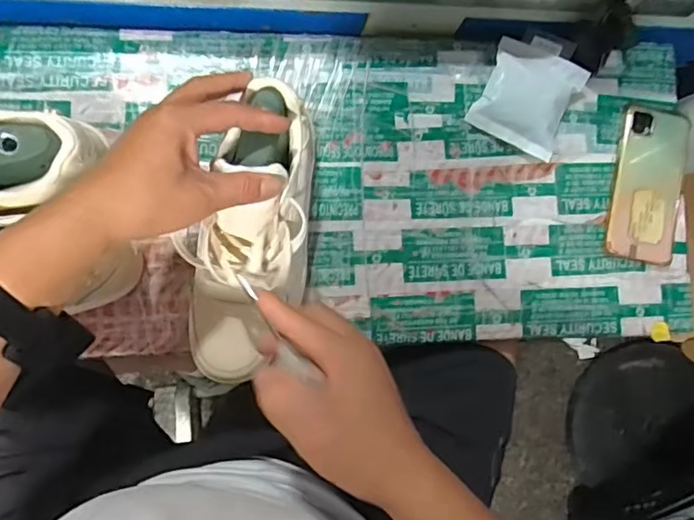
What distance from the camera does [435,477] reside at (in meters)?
0.349

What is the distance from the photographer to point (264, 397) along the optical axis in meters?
0.340

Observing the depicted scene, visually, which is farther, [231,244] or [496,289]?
[496,289]

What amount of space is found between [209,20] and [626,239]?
0.485 m

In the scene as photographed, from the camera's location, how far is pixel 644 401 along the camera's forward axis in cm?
130.3

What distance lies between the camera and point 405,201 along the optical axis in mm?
578

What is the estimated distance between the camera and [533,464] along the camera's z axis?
1.303m

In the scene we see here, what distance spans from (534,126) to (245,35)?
1.023ft

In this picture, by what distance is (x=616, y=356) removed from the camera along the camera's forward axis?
1.317 meters

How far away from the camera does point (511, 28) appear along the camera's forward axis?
591 mm

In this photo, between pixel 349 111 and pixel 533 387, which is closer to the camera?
pixel 349 111

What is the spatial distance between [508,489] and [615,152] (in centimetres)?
96.2

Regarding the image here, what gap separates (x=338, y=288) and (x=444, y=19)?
295 mm

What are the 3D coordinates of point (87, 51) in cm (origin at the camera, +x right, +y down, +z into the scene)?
(-25.0, -20.1, 54.4)

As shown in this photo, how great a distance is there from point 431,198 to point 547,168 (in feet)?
0.437

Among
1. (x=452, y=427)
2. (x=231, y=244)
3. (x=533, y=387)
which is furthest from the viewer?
(x=533, y=387)

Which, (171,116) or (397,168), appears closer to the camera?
(171,116)

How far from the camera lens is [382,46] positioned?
585 mm

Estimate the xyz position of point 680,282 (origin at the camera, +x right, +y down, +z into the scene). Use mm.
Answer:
(360, 24, 608)

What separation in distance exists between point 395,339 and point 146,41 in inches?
15.04

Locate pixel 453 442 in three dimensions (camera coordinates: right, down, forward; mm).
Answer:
(104, 178, 551)

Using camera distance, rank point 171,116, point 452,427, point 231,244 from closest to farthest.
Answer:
point 171,116
point 231,244
point 452,427

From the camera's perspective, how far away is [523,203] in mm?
590
